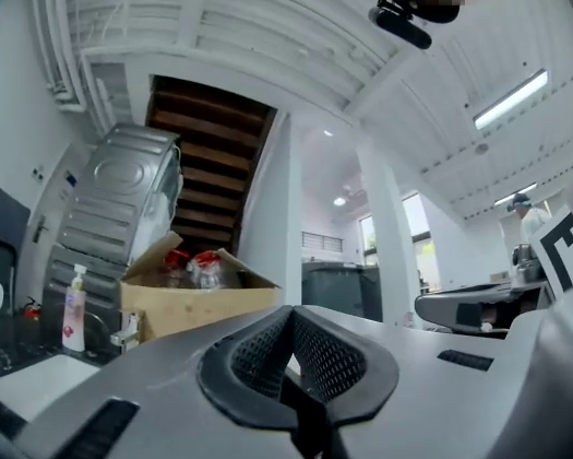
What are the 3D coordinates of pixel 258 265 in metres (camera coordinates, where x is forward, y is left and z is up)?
(1.406, 0.245, -0.308)

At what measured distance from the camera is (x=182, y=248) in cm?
229.0

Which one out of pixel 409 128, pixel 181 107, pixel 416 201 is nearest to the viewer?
pixel 181 107

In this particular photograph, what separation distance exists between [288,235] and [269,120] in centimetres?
127.6

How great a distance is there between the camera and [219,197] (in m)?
2.05

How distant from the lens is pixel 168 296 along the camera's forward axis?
1.418ft

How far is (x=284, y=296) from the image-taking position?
33.60 inches

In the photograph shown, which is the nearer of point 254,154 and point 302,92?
point 302,92

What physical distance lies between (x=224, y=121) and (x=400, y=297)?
2.25m

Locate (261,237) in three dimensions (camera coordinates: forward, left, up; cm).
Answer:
(147.4, 22.5, -7.4)

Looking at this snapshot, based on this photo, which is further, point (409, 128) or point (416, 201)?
point (416, 201)

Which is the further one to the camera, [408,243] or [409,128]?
[409,128]

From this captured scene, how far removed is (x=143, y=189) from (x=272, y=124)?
1.40 metres

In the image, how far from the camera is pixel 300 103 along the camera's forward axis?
126.7cm

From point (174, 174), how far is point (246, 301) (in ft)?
3.42

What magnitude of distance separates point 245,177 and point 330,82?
4.615 feet

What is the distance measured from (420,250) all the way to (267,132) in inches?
223.68

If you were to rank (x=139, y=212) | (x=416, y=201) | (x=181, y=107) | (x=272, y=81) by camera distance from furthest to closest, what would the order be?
(x=416, y=201) > (x=181, y=107) > (x=272, y=81) > (x=139, y=212)

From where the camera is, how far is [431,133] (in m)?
1.57

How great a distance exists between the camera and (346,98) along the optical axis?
4.613ft

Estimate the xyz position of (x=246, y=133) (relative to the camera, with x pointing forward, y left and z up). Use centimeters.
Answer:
(161.9, 44.2, 103.9)

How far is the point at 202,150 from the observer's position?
159.9 cm

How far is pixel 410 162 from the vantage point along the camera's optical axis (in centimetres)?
210.4
